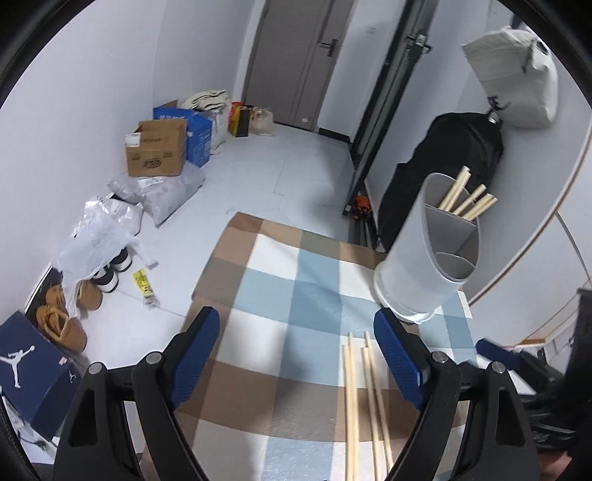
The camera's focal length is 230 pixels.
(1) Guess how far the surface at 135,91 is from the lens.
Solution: Approximately 0.636 m.
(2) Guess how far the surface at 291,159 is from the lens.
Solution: Approximately 1.547 m.
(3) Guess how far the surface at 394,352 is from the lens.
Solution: Approximately 0.084 m.
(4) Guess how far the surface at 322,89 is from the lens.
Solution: Approximately 1.869 m.
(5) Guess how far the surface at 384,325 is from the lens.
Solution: Approximately 0.099 m.
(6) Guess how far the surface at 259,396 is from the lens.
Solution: Approximately 0.182 m.
